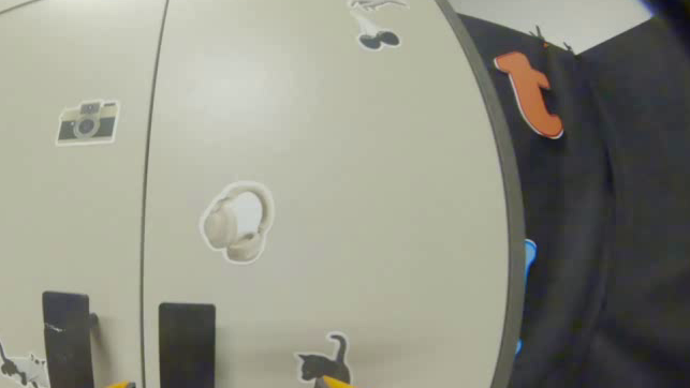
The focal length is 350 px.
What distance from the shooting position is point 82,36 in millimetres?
199

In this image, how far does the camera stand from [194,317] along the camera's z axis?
0.149m

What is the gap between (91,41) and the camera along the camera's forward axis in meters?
0.201

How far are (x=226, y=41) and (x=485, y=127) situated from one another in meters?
0.226

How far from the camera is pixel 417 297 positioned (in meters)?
0.231

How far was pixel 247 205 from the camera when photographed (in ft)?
0.681

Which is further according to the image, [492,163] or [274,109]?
[492,163]

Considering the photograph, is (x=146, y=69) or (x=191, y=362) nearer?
(x=191, y=362)

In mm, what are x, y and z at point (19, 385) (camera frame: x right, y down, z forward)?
(-218, 154, 121)

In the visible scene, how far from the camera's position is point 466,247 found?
0.826ft

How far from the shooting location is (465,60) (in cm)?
30.4

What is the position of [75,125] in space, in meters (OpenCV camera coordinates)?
(-0.180, -0.064, 0.182)

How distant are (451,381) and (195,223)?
235 mm

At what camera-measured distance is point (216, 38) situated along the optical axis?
23.1 centimetres

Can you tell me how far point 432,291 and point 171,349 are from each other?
180 millimetres

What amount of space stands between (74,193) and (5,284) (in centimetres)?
9.4

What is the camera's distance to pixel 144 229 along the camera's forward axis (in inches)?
7.29

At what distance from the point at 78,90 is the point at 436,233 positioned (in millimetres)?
289

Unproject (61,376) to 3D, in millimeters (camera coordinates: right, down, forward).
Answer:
(-150, 116, 115)

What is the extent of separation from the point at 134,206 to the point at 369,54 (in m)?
0.226

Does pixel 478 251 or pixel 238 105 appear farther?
pixel 478 251
